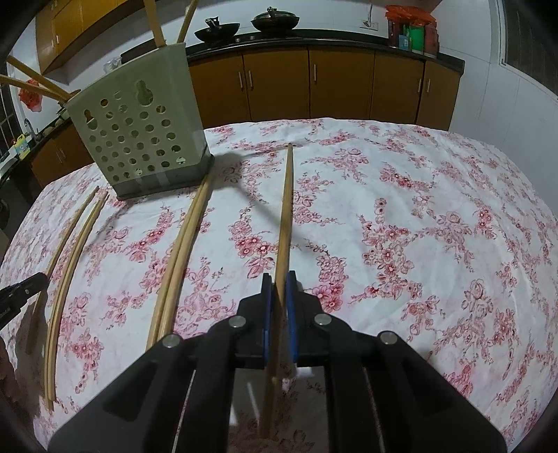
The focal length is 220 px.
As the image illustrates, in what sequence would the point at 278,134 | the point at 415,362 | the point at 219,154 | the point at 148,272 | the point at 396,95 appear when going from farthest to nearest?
the point at 396,95, the point at 278,134, the point at 219,154, the point at 148,272, the point at 415,362

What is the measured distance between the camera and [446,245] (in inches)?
5.35

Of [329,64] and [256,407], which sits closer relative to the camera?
[256,407]

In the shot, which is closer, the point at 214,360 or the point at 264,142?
the point at 214,360

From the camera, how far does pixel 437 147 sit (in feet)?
0.815

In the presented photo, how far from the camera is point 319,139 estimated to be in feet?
0.840

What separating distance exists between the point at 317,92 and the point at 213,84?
637 mm

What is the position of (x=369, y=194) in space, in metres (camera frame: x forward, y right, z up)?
(0.182, 0.084, 0.030)

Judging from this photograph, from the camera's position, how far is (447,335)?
0.092m

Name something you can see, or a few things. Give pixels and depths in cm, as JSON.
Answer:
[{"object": "perforated green utensil holder", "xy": [140, 139], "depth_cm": 16.1}]

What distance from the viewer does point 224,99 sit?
1.139 m

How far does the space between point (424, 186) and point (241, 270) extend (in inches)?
7.92

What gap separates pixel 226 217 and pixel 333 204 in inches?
3.58

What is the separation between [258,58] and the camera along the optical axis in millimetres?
942

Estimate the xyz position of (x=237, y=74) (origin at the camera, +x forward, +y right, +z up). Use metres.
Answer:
(1.016, -0.238, 0.903)

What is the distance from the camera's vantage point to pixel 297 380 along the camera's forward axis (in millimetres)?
93

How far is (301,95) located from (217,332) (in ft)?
4.501

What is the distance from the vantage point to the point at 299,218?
0.554 ft
